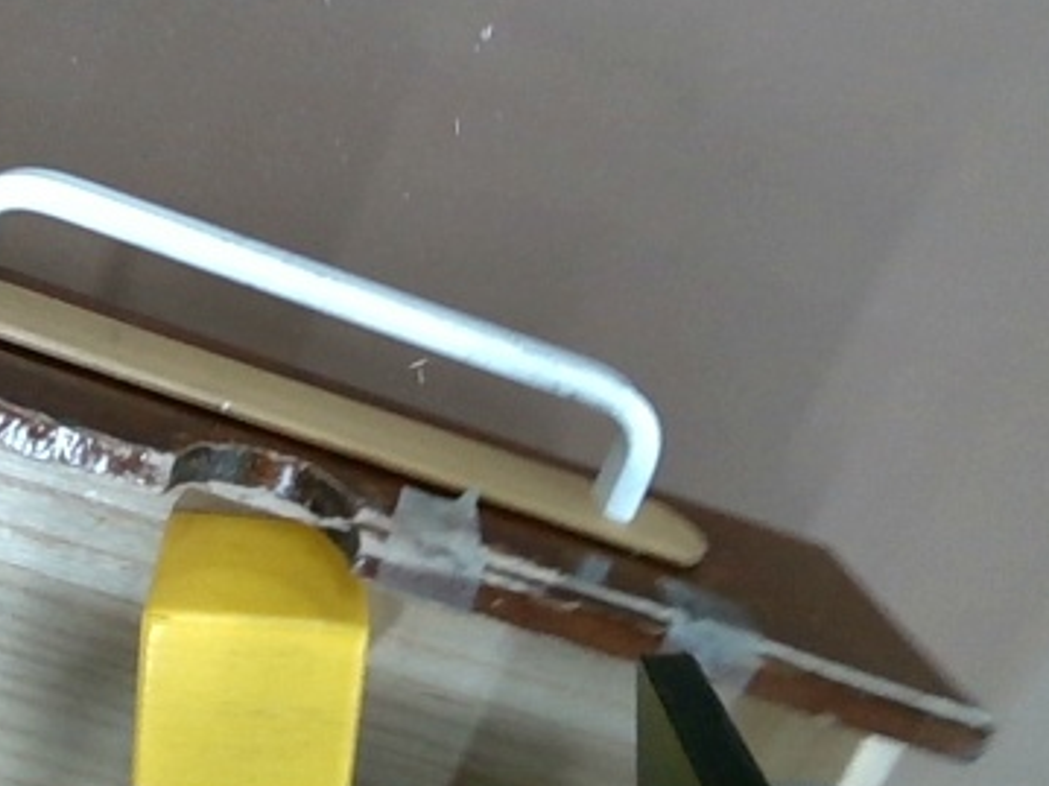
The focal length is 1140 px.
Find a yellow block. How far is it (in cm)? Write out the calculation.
Pixel: (255, 664)
Edge pixels: (140, 652), (367, 669)
Apparent size = sqrt((367 - 140)^2 + (669 - 652)^2) = 228 px
True size: about 4.8 cm
Distance from the camera = focal length * true size / apparent size = 1140 * 4.8 / 228 = 24.0 cm
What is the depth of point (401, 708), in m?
0.302
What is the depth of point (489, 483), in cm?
24.9
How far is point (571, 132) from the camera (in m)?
0.391
